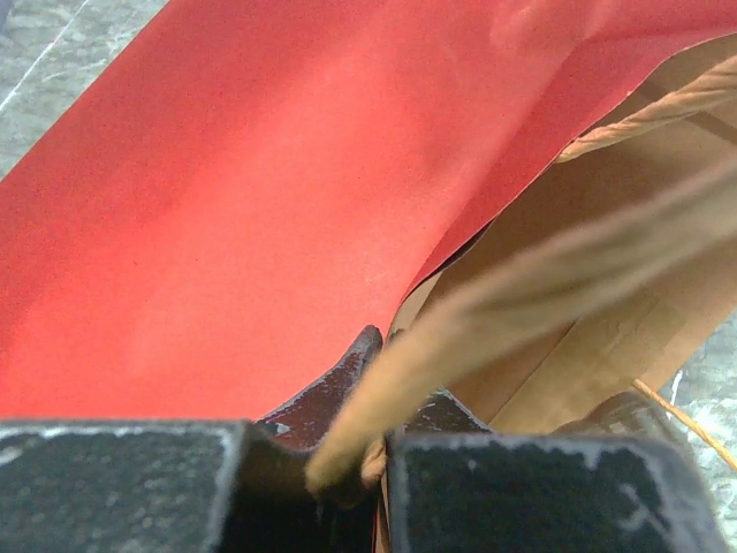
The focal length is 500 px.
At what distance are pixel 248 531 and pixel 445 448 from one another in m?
0.017

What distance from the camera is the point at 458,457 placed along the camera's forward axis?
3.3cm

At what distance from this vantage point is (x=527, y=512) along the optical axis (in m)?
0.030

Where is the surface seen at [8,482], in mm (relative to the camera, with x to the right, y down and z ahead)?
(-23, 13, 34)

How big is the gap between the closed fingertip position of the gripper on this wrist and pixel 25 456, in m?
0.118

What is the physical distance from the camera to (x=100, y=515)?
0.105 ft

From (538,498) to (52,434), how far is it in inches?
1.32

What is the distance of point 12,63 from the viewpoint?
369mm

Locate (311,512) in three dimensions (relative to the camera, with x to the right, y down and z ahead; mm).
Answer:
(-6, 25, 53)

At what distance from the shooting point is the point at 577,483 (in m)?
0.031

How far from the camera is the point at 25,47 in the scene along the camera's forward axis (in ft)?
1.211

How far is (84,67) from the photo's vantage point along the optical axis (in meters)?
0.362

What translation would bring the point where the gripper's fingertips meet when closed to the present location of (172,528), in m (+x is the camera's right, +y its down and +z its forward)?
(-0.017, -0.003, -0.118)

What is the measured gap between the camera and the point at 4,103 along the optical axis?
1.202 ft

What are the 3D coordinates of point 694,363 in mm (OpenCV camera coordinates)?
(202, 54, 291)

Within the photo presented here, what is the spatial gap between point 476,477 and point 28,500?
29 millimetres

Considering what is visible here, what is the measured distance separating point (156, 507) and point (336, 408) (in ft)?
0.188

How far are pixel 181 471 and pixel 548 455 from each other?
0.080 ft

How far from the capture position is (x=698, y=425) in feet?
0.938
